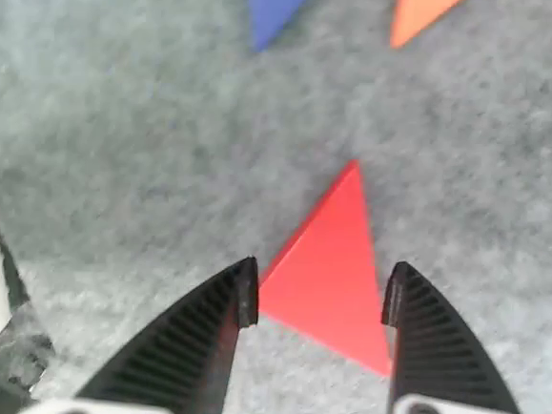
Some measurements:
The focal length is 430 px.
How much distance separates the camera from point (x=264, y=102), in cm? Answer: about 13.8 cm
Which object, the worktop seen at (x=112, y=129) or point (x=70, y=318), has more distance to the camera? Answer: point (x=70, y=318)
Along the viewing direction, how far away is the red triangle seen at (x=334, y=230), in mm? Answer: about 153 mm
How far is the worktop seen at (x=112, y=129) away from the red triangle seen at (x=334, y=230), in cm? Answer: about 8.2 cm
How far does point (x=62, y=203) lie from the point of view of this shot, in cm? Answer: about 15.5 cm
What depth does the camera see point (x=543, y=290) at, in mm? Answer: about 172 mm
